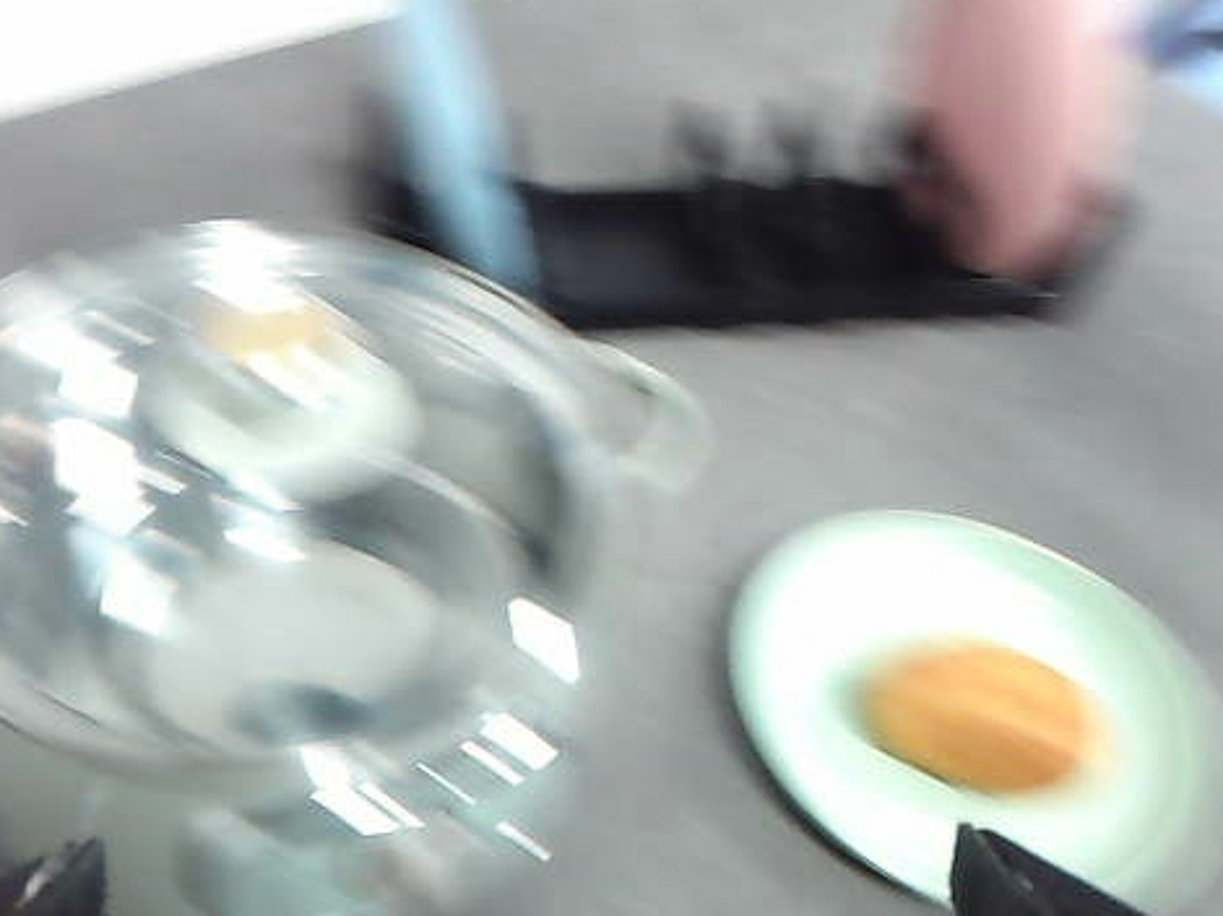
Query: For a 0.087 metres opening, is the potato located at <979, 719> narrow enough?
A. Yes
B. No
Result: A
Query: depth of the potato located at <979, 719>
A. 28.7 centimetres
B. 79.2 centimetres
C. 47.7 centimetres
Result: C
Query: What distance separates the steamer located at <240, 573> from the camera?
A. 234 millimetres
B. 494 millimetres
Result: B
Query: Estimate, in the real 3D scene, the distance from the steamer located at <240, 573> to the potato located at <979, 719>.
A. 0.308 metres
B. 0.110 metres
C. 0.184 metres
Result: A
